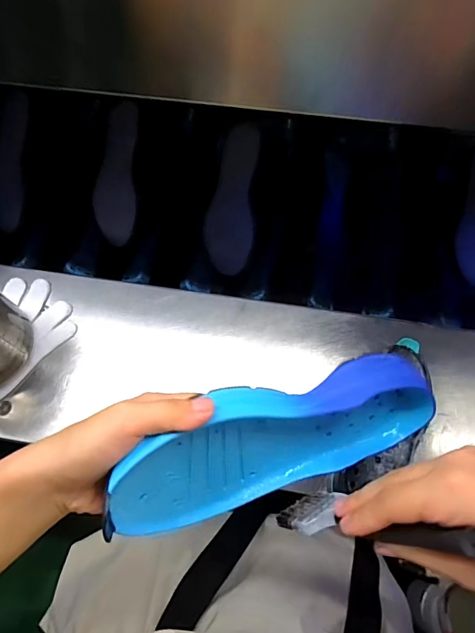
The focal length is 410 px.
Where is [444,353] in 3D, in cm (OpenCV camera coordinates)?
(27.7, 4.9, 54.5)

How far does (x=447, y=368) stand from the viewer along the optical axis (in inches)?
21.21

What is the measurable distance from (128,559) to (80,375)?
232mm

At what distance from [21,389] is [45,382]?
3.3cm

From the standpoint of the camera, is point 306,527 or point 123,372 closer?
point 306,527

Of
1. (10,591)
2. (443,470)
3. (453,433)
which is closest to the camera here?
(443,470)

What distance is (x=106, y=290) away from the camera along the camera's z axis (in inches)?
23.02

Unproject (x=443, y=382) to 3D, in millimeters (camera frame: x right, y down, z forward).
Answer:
(269, 87, 534)

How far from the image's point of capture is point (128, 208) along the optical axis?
2.182 feet

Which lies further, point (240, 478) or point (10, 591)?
point (10, 591)

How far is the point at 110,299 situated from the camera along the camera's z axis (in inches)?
22.92

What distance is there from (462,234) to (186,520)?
0.62m

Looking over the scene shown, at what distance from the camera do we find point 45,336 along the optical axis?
555 mm

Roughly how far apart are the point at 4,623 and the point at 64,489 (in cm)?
120.6

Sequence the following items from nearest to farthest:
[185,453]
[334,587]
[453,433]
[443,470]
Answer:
[443,470] → [185,453] → [334,587] → [453,433]

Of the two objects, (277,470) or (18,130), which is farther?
(18,130)

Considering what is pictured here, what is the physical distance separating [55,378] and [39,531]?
0.33 metres

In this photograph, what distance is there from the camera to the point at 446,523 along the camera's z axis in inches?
7.64

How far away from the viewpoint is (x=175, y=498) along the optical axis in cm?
27.2

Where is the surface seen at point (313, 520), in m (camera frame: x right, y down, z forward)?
(0.052, 0.139, 0.278)

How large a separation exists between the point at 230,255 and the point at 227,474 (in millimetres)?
412

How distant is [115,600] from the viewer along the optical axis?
405 mm

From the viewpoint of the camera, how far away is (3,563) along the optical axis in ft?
0.80
